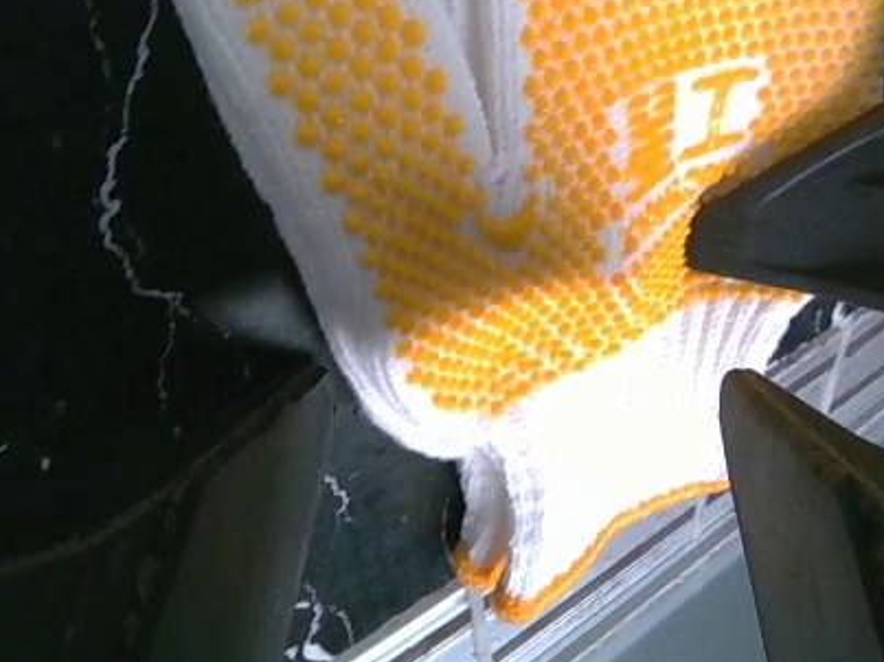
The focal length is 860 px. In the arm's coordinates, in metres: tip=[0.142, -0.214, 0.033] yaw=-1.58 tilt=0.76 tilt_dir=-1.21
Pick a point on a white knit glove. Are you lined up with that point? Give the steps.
White knit glove: at (483, 137)
Spot straight below the gripper: (503, 369)
Error right in the image ≈ -0.001 m
Error up in the image ≈ 0.045 m
Image right, in the arm's axes = (cos(yaw), sin(yaw)) = (cos(-1.58), sin(-1.58)) = (-0.009, -1.000)
Image up, in the arm's axes = (-sin(yaw), cos(yaw)) = (1.000, -0.009)
Move = error right · image right + error up · image up = -0.001 · (-0.009, -1.000) + 0.045 · (1.000, -0.009) = (0.045, 0.001) m
Goal = tip + move = (0.142, -0.214) + (0.045, 0.001) = (0.187, -0.213) m
Distance to move = √(0.045² + 0.001²) = 0.045 m
Lined up (within 0.02 m)? 0.045 ≥ 0.02, so no
